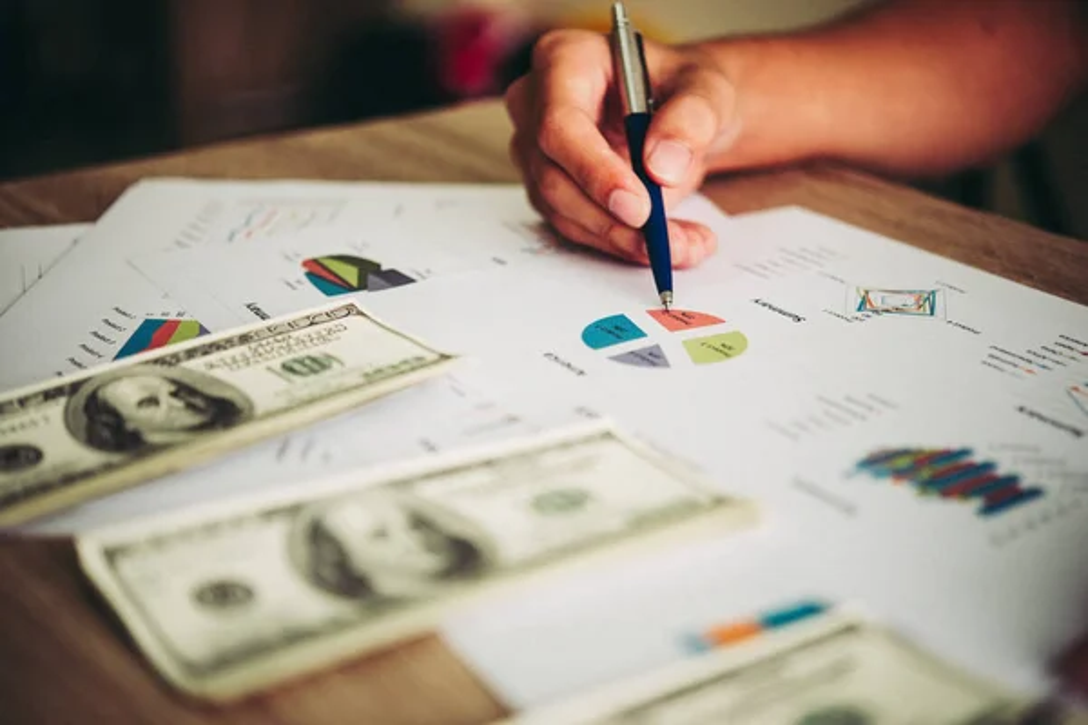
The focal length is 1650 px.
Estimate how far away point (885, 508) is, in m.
0.45
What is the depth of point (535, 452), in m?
0.46
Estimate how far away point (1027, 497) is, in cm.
45.8
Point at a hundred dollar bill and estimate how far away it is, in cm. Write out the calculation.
Position in the image: (387, 555)
Endpoints: (120, 615), (751, 506)
Apparent span = sqrt((751 - 120)**2 + (615 - 506)**2) = 640 px
Actual span ~ 16.3 cm
Distance from the camera = focal length * actual span / apparent span = 1650 * 16.3 / 640 = 42.0 cm
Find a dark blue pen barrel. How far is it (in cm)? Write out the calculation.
Position in the image: (655, 205)
Endpoints: (633, 115), (666, 289)
Apparent span = sqrt((666 - 633)**2 + (289 - 115)**2) = 177 px
Actual span ~ 6.4 cm
Distance from the camera = focal length * actual span / apparent span = 1650 * 6.4 / 177 = 59.7 cm
